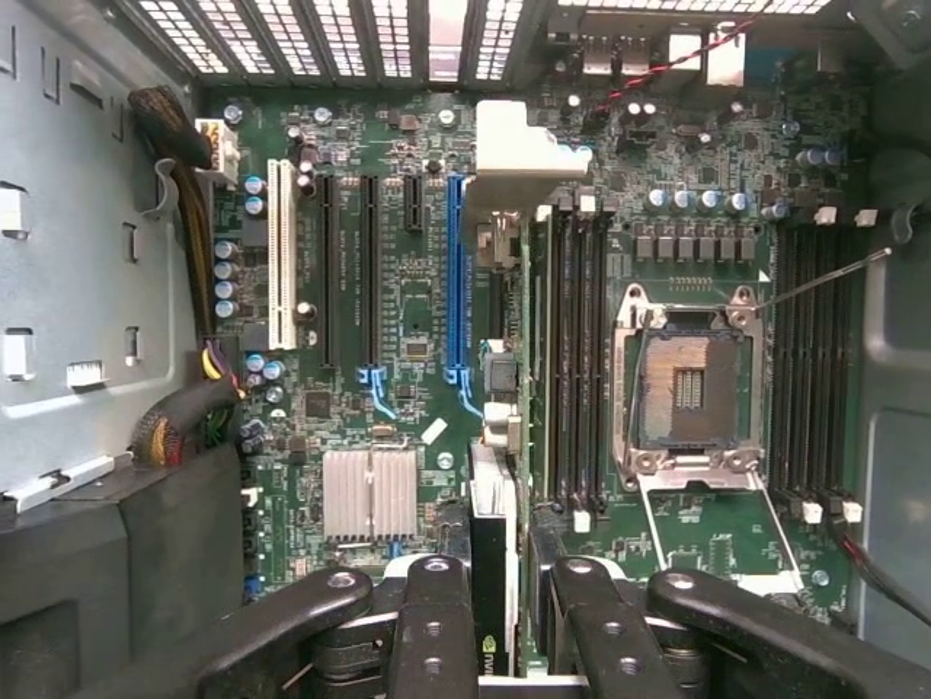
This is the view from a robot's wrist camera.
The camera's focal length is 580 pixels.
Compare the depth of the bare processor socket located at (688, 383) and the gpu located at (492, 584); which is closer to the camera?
the gpu
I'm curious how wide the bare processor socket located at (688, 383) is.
4.8 cm
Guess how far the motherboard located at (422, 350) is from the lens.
27.5 cm
